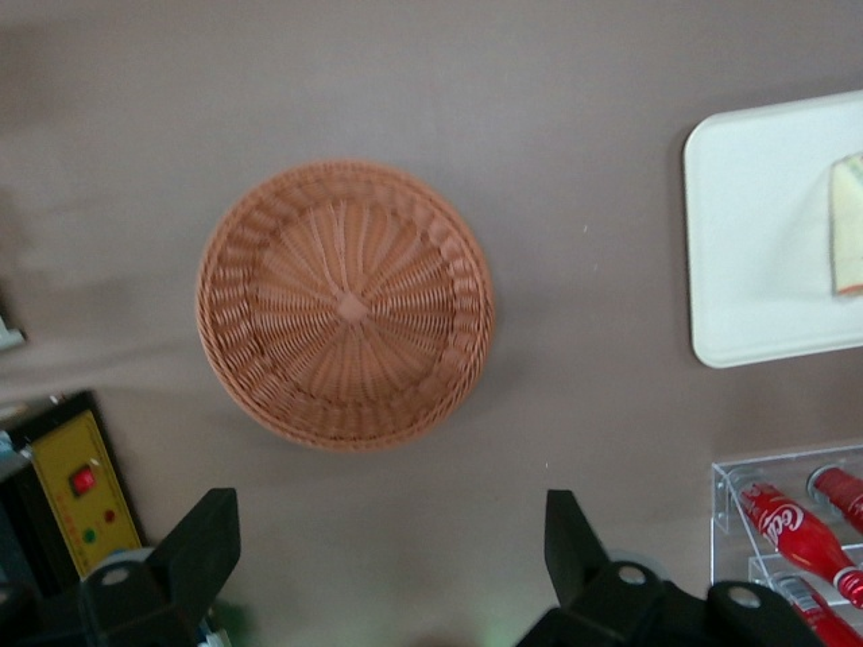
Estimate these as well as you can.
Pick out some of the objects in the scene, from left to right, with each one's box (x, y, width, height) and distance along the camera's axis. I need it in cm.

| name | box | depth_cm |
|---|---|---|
| yellow black control box | [0, 392, 142, 202] | 51.4 |
| round wicker basket | [197, 160, 297, 290] | 55.2 |
| white tray | [684, 92, 179, 276] | 53.9 |
| clear plastic container | [711, 445, 152, 186] | 64.3 |
| red coca-cola bottle | [738, 480, 125, 128] | 51.0 |
| red coca-cola bottle | [775, 576, 88, 71] | 54.2 |

